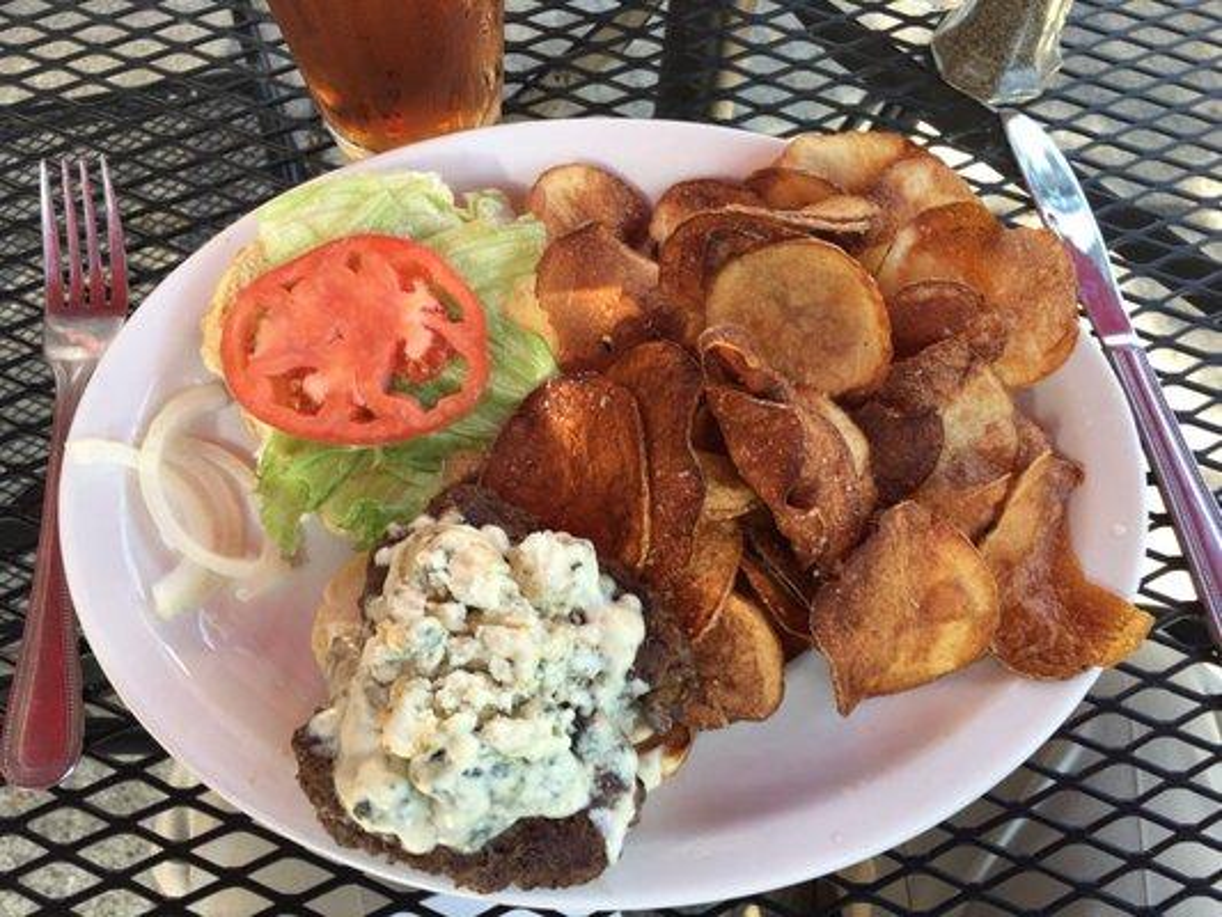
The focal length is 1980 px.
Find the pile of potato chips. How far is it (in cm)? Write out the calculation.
Location: (812, 422)
Edge pixels: (533, 189), (1115, 661)
Size in pixels = √((1115 - 533)² + (661 - 189)²) = 749 px
Physical size ≈ 21.0 cm
Distance from the camera = focal length · physical size / size in pixels = 1980 · 21.0 / 749 = 55.5 cm
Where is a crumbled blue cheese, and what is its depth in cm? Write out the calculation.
Location: (489, 688)
Edge pixels: (397, 835), (585, 542)
Size in pixels = √((585 - 397)² + (835 - 542)²) = 348 px
Physical size ≈ 8.6 cm
Distance from the camera = focal length · physical size / size in pixels = 1980 · 8.6 / 348 = 48.9 cm
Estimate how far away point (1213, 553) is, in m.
0.579
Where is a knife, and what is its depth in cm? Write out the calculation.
Location: (1126, 356)
Edge pixels: (1016, 113), (1218, 645)
Size in pixels = √((1218 - 1016)² + (645 - 113)²) = 569 px
Physical size ≈ 17.7 cm
Distance from the camera = focal length · physical size / size in pixels = 1980 · 17.7 / 569 = 61.6 cm
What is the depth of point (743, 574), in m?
0.549
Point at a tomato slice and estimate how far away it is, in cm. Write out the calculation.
Location: (358, 342)
Edge pixels: (221, 349), (487, 338)
Size in pixels = √((487 - 221)² + (349 - 338)²) = 266 px
Physical size ≈ 7.7 cm
Distance from the camera = focal length · physical size / size in pixels = 1980 · 7.7 / 266 = 57.3 cm
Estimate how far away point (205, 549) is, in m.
0.567
